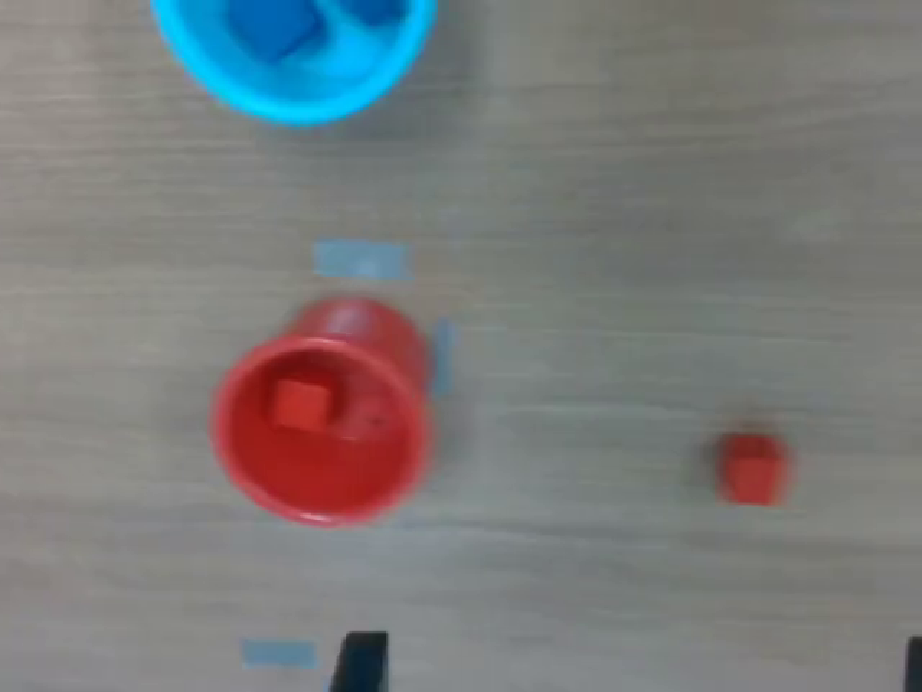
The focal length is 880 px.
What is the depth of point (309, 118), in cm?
31.7
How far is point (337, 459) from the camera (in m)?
0.434
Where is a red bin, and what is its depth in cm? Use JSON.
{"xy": [320, 492], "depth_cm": 40.8}
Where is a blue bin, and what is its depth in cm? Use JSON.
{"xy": [296, 92], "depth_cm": 33.7}
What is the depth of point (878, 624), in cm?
48.7
